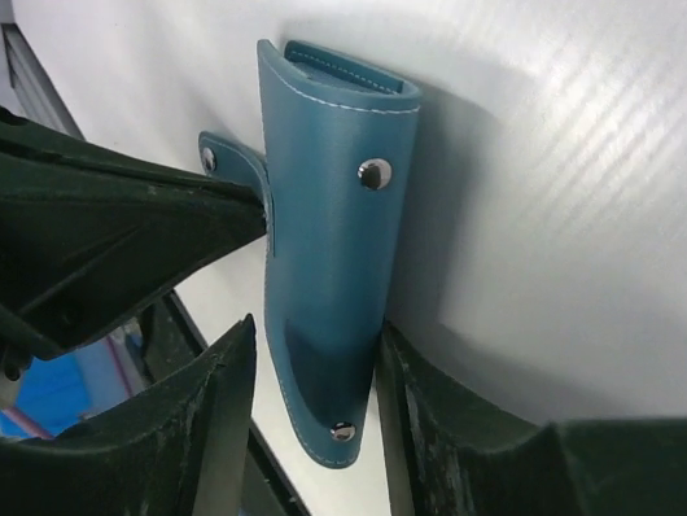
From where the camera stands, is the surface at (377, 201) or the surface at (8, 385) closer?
surface at (377, 201)
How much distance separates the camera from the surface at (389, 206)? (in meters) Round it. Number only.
0.12
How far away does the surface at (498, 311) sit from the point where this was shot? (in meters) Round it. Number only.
0.12
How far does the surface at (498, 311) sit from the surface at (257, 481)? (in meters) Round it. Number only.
0.21
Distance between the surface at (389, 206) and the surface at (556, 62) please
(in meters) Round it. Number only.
0.04
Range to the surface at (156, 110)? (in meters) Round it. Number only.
0.26
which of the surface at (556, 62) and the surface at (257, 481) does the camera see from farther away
surface at (257, 481)
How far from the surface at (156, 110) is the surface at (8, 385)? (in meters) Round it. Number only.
0.15
